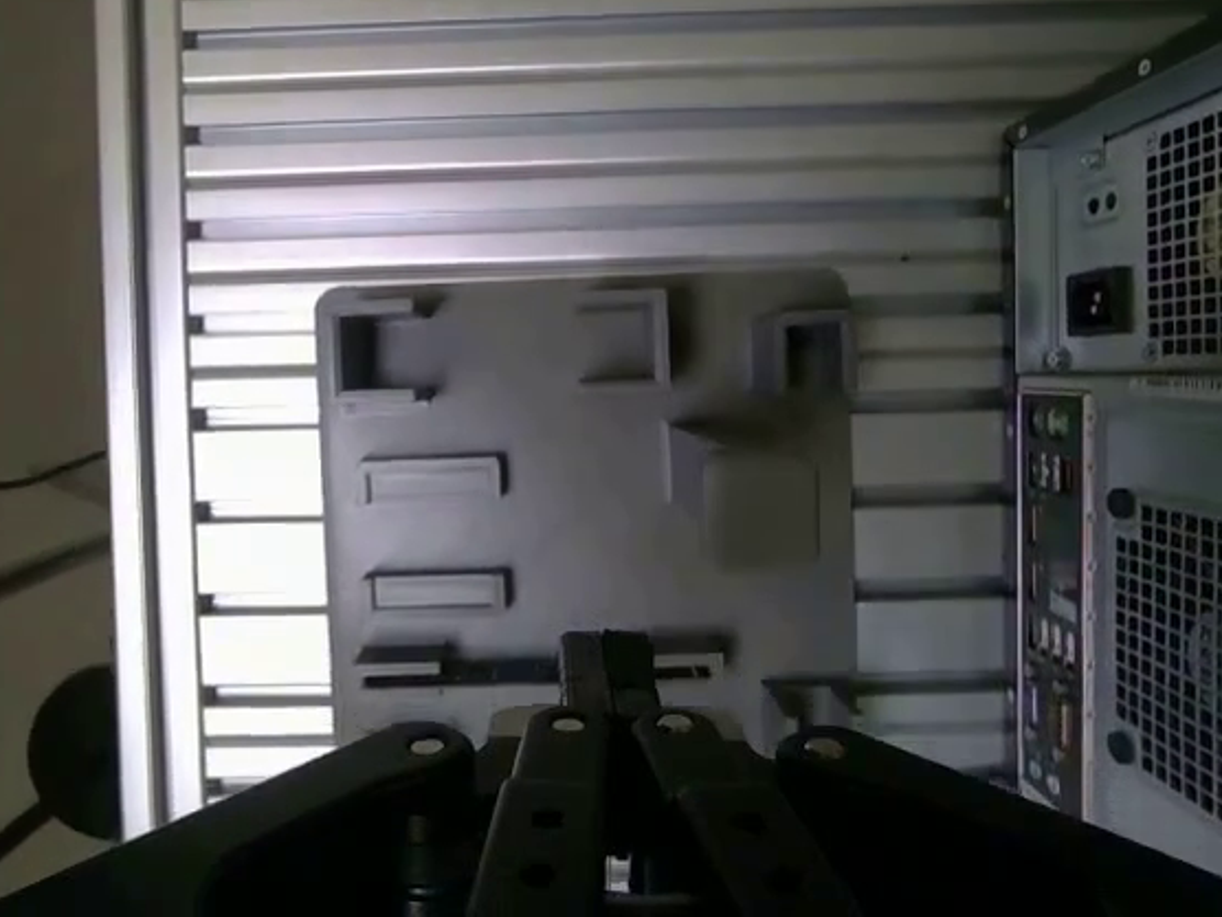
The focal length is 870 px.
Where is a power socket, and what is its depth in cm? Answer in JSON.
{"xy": [1097, 302], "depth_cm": 31.5}
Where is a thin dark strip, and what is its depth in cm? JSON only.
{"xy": [491, 669], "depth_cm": 35.4}
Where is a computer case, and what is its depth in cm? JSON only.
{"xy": [1126, 524], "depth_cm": 28.2}
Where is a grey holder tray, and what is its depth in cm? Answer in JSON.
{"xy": [554, 414], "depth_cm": 35.4}
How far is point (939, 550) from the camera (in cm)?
36.0
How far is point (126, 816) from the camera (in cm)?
37.1
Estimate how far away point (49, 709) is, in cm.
118.1
